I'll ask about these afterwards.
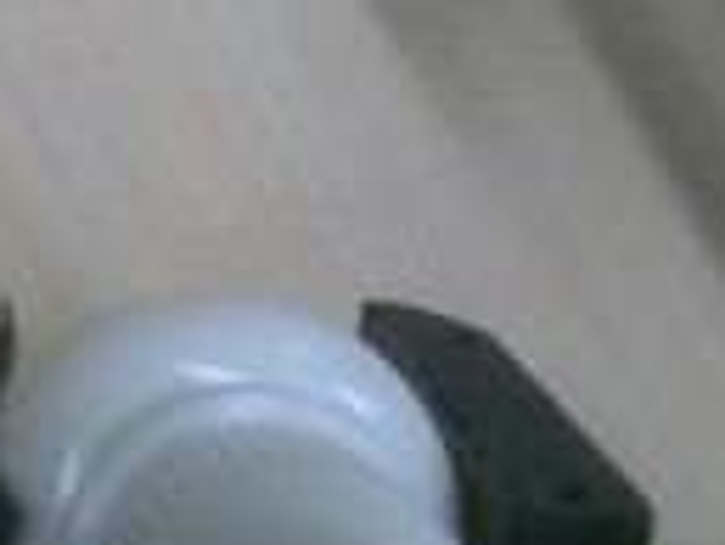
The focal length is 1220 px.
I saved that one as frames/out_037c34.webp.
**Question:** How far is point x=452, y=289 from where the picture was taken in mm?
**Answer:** 157 millimeters

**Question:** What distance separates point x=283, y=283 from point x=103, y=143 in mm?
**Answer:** 28 millimeters

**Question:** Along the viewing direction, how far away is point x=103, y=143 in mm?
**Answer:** 145 millimeters

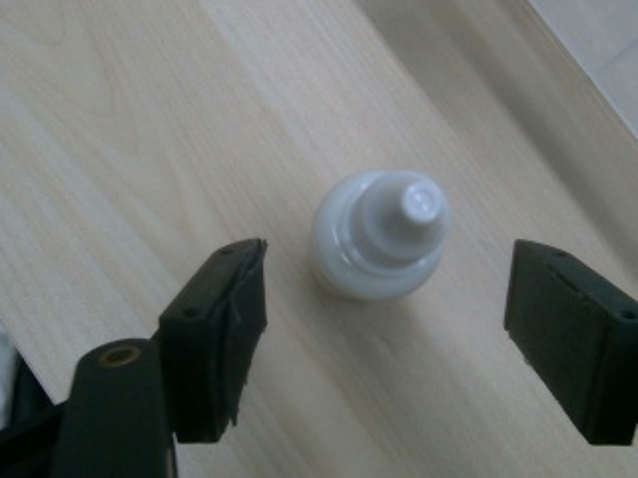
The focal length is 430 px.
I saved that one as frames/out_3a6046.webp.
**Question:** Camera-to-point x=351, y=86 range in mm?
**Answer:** 154 millimeters

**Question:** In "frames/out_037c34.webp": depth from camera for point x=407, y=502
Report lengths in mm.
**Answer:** 75 millimeters

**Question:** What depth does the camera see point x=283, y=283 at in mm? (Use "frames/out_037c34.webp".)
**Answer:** 151 millimeters

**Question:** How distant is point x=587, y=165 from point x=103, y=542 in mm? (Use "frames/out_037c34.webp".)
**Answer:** 104 millimeters

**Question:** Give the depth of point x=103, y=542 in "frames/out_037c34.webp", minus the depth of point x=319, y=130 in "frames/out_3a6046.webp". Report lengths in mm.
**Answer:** -78 millimeters

